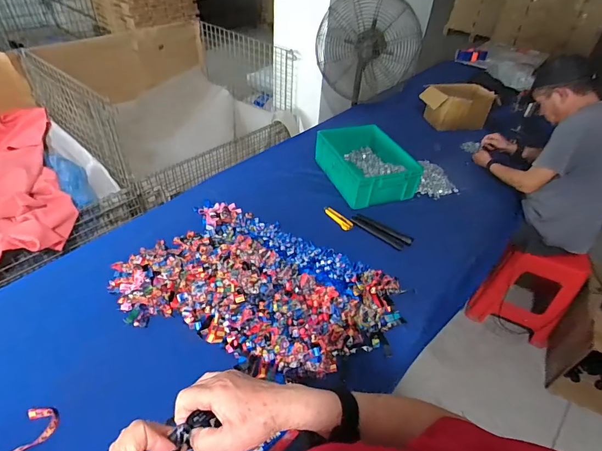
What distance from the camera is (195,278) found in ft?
3.605

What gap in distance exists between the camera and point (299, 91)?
2.407 m

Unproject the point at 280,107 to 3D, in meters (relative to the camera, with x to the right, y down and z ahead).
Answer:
(-0.148, -0.849, 2.600)

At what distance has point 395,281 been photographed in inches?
44.31

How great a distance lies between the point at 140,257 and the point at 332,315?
24.95 inches

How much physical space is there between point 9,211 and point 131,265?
40.14 inches

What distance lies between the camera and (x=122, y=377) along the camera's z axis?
2.902 feet

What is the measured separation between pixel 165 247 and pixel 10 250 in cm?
81.1

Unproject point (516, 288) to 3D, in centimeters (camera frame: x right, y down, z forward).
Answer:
(122.9, 35.9, 203.3)

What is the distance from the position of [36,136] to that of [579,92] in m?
2.552

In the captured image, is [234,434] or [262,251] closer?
[234,434]

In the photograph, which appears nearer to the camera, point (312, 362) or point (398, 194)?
point (312, 362)

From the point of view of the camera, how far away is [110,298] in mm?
1075

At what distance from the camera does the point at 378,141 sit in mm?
1647

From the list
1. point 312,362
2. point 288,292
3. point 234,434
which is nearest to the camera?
point 234,434

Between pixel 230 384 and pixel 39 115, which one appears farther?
pixel 39 115

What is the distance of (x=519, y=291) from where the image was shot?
204.6cm

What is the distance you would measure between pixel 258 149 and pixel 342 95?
2.103 feet

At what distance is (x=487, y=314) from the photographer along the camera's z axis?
6.560 ft

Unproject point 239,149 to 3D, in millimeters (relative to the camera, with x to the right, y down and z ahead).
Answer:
(-397, -489, 2321)

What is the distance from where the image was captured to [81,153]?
1998 millimetres

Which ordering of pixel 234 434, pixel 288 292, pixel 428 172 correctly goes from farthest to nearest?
pixel 428 172 > pixel 288 292 > pixel 234 434

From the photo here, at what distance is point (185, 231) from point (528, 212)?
1.470 meters
